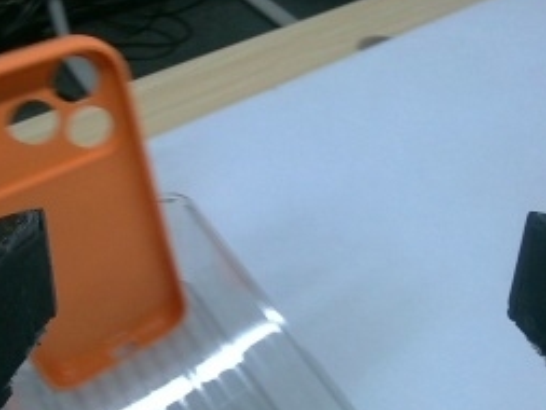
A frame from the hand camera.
<question>Find the depth of the spot at pixel (333, 393). A rough figure will do.</question>
<answer>24 cm.</answer>
<question>Estimate how far from the lens the spot at pixel (134, 42) is. A rough figure will do.</question>
<answer>160 cm.</answer>
<question>The spot at pixel (113, 87) is how far from the camera? A rough figure will do.</question>
<answer>17 cm.</answer>
<question>Say the depth of the spot at pixel (173, 234). A rough figure will do.</question>
<answer>29 cm.</answer>
<question>How far off is the spot at pixel (113, 87) from the spot at pixel (223, 331)? A rough figure will do.</question>
<answer>14 cm.</answer>
<question>whats closer to the camera the spot at pixel (20, 322) or the spot at pixel (143, 391)</question>
<answer>The spot at pixel (20, 322).</answer>
